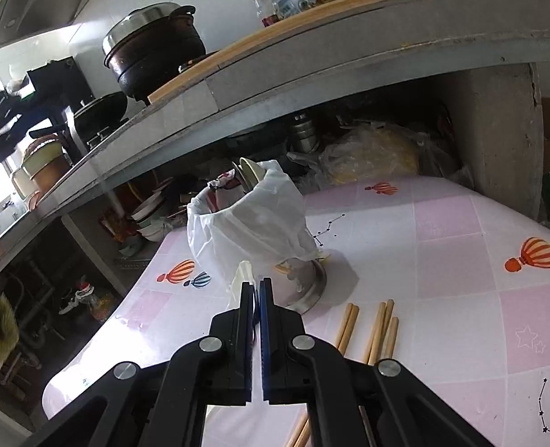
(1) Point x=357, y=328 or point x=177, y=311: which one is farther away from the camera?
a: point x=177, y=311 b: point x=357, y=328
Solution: a: point x=177, y=311
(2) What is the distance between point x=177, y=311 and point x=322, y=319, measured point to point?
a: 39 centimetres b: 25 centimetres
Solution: b: 25 centimetres
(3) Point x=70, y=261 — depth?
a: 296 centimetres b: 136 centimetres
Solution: b: 136 centimetres
